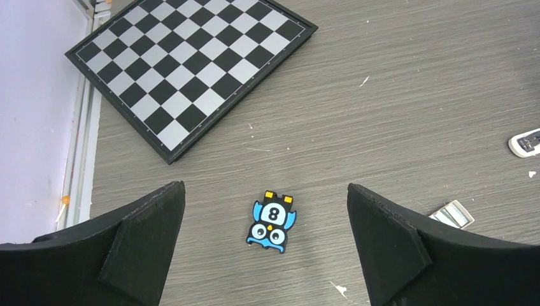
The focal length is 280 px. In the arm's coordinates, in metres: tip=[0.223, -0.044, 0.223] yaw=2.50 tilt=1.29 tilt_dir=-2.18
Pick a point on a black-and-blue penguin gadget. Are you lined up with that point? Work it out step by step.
Black-and-blue penguin gadget: pixel (274, 217)
Where the gripper would land if it went straight down: (284, 236)
Gap right in the image ≈ -0.010 m
Gap up in the image ≈ 0.022 m
Image right, in the arm's axes = (cos(yaw), sin(yaw)) = (cos(2.50), sin(2.50)) = (-0.801, 0.598)
Image up, in the arm's axes = (-sin(yaw), cos(yaw)) = (-0.598, -0.801)
Move = gap right × image right + gap up × image up = -0.010 × (-0.801, 0.598) + 0.022 × (-0.598, -0.801) = (-0.005, -0.024) m
Target = tip + move = (0.223, -0.044) + (-0.005, -0.024) = (0.218, -0.068) m
Length of the move = √((-0.005)² + (-0.024)²) = 0.025 m
Lined up (within 0.02 m)? 0.025 ≥ 0.02, so no
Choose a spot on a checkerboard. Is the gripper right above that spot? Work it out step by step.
Checkerboard: pixel (177, 57)
Where the gripper would land if it went straight down: (284, 236)
Gap right in the image ≈ -0.167 m
Gap up in the image ≈ 0.280 m
Image right, in the arm's axes = (cos(yaw), sin(yaw)) = (cos(2.50), sin(2.50)) = (-0.801, 0.598)
Image up, in the arm's axes = (-sin(yaw), cos(yaw)) = (-0.598, -0.801)
Move = gap right × image right + gap up × image up = -0.167 × (-0.801, 0.598) + 0.280 × (-0.598, -0.801) = (-0.034, -0.324) m
Target = tip + move = (0.223, -0.044) + (-0.034, -0.324) = (0.189, -0.368) m
Length of the move = √((-0.034)² + (-0.324)²) = 0.326 m
Lined up (within 0.02 m)? 0.326 ≥ 0.02, so no
